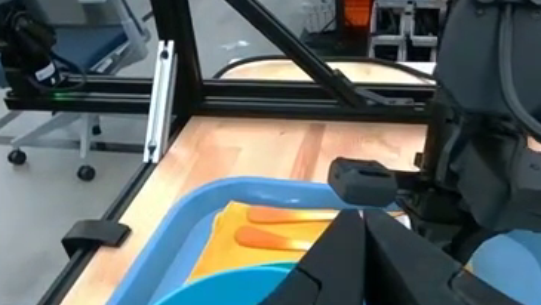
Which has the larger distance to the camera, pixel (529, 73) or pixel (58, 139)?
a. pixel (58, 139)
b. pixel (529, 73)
a.
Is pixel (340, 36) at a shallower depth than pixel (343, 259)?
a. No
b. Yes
a.
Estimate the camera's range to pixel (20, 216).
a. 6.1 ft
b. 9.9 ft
a.
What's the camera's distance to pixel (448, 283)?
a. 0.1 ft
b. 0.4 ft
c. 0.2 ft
c.
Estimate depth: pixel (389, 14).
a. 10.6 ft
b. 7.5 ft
b.
